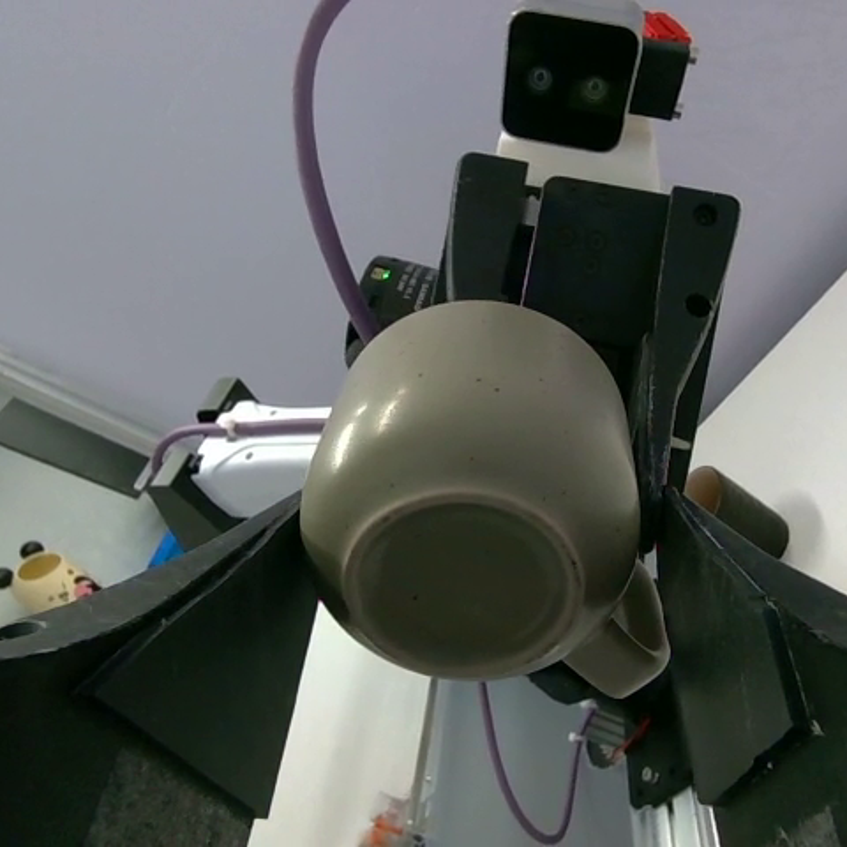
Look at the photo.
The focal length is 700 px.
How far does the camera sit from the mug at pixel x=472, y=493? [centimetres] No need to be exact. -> Depth: 11 cm.
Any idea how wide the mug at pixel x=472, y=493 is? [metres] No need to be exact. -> 0.06 m, roughly.
